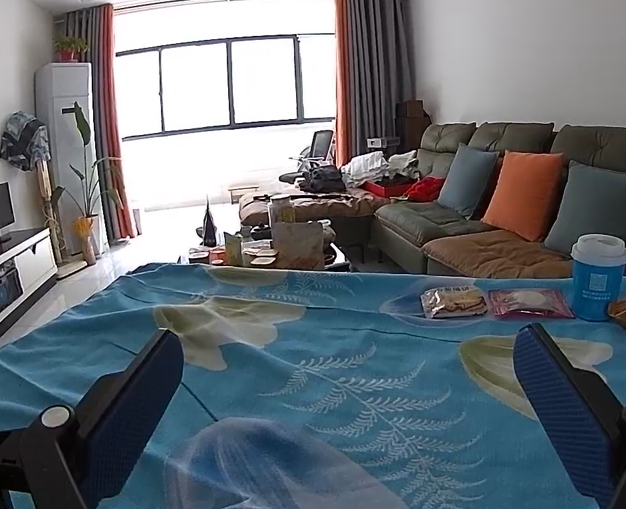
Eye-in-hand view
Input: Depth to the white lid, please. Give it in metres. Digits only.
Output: 0.3
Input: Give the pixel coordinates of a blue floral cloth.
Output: (344,397)
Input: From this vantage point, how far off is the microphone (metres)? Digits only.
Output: No microphone in view
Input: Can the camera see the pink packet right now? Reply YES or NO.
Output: YES
